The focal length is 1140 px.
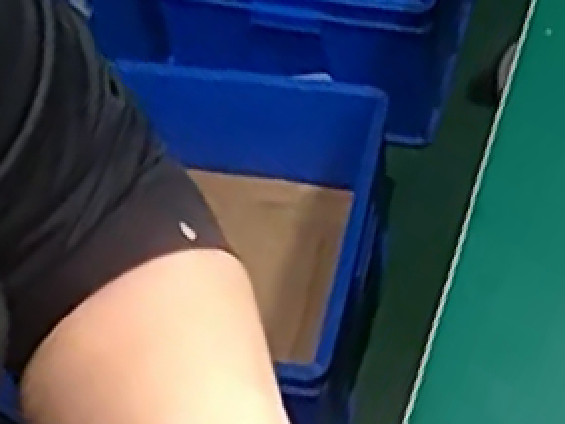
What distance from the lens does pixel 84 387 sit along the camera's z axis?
34.6cm

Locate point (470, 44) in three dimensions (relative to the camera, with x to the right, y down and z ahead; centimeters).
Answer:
(31.9, -28.4, 190.9)

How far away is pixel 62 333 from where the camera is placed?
355 millimetres

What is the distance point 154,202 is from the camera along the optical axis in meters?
0.391

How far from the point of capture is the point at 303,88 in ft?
4.865

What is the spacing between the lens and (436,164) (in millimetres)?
1778

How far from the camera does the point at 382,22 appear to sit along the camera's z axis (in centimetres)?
154.0

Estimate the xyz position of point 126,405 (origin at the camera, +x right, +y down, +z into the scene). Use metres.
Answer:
(-0.045, 0.056, 0.334)

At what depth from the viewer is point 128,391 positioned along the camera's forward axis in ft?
1.103

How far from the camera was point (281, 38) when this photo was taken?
64.52 inches

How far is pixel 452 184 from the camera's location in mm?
1771
